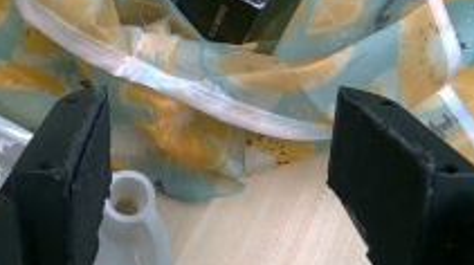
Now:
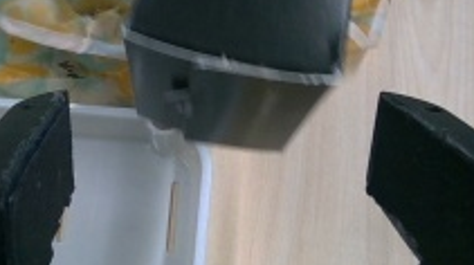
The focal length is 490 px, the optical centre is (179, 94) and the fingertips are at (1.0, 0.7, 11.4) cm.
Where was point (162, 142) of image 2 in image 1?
[120, 226]
